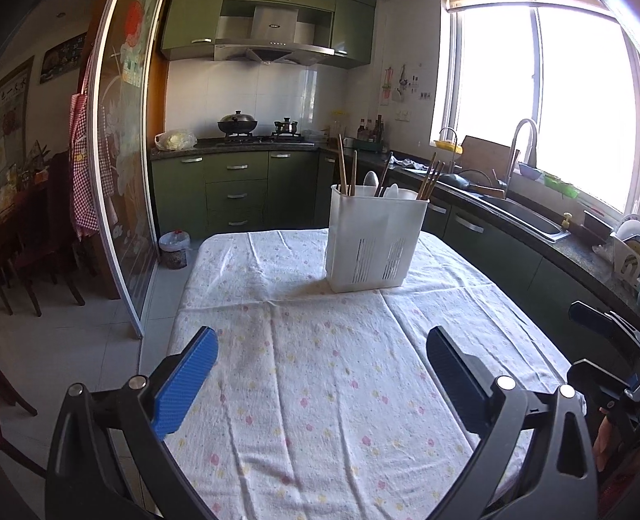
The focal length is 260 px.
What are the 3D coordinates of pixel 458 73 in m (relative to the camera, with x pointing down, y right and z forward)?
(-1.285, 0.949, 1.201)

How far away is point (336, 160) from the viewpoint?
5.388 feet

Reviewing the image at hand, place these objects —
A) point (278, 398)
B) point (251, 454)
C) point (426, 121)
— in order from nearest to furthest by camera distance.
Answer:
1. point (251, 454)
2. point (278, 398)
3. point (426, 121)

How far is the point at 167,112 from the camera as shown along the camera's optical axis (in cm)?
166.2

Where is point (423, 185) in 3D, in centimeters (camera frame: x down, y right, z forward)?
(-11.8, 16.4, 36.6)

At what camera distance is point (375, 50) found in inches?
65.44

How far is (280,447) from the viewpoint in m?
0.186

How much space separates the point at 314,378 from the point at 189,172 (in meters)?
1.763

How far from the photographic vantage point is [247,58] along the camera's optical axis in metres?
1.653

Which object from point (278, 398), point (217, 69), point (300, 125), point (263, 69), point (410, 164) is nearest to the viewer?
point (278, 398)

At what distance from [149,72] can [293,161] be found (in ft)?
4.357

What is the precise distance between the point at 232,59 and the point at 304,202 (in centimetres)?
151.0

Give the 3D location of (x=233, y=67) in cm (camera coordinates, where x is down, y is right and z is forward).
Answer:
(-170.9, -77.4, 169.2)

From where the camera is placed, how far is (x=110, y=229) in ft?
2.744

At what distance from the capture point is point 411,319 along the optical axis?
0.357 metres

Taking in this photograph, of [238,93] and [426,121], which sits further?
[238,93]

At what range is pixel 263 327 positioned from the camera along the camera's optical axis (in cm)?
32.3

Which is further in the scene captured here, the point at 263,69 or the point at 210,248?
the point at 263,69

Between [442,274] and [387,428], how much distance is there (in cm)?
35.7

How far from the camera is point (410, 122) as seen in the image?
164.1cm

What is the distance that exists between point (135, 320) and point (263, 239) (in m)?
0.971

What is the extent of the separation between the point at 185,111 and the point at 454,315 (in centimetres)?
240.4

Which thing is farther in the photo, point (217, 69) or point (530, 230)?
point (217, 69)
